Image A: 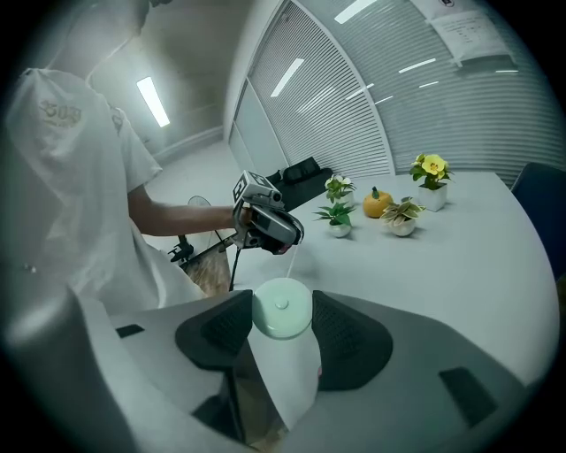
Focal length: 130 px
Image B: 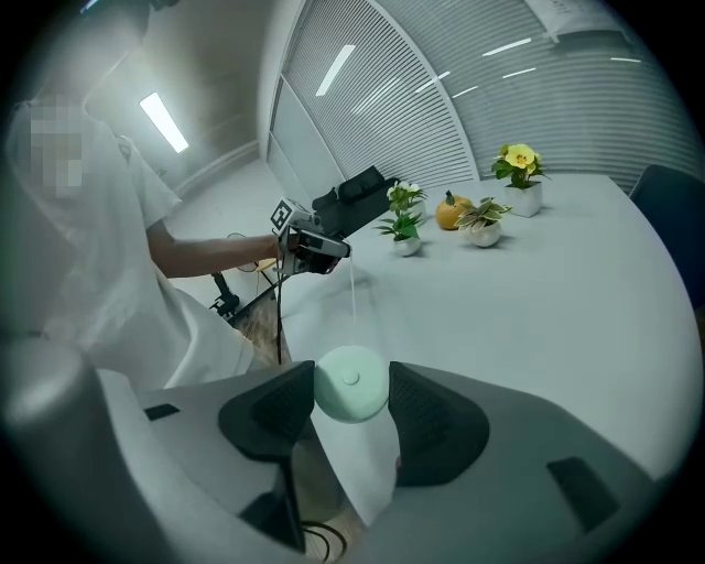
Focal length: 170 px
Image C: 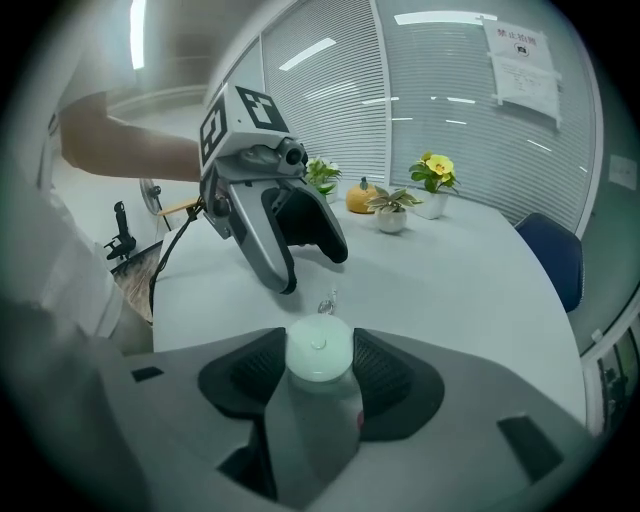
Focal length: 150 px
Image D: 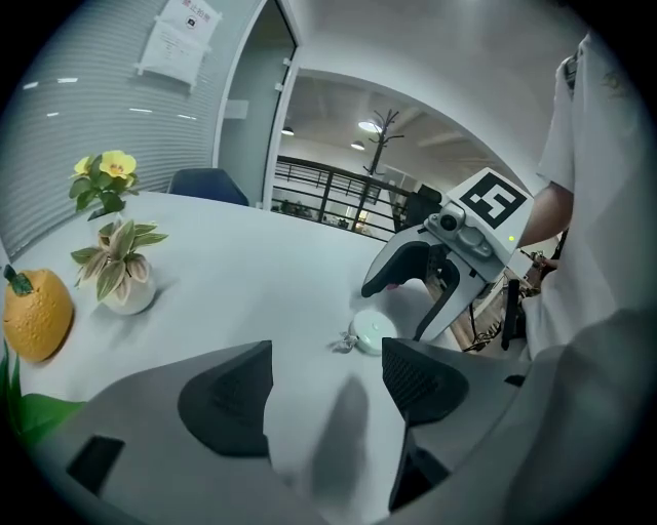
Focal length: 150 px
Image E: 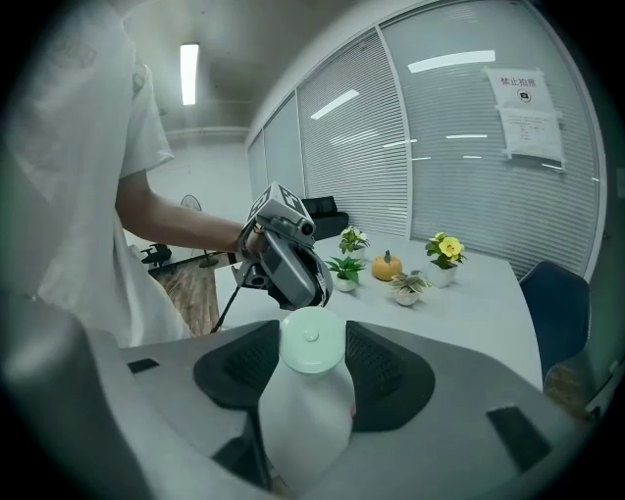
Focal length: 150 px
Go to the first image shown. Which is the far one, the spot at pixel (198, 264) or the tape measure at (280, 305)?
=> The spot at pixel (198, 264)
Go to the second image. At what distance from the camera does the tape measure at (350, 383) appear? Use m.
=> 0.10 meters
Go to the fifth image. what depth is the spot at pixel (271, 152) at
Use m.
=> 2.04 meters
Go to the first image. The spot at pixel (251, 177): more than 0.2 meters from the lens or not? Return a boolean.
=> True
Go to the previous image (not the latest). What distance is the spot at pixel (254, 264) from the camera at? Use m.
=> 0.21 meters
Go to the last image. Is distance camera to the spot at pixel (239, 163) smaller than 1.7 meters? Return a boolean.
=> False
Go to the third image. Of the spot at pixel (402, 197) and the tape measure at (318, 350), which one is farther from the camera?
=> The spot at pixel (402, 197)
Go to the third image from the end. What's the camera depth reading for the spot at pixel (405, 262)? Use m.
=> 0.20 meters
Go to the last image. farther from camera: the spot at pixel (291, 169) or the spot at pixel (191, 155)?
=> The spot at pixel (191, 155)
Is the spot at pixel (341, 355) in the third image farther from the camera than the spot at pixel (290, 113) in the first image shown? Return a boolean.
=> False
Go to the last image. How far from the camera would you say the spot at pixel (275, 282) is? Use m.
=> 0.15 meters
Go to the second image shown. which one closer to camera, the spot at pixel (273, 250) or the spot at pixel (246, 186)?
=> The spot at pixel (273, 250)
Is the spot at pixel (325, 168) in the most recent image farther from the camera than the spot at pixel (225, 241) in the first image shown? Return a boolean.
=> False
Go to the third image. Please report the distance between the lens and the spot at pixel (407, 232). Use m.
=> 0.27 meters
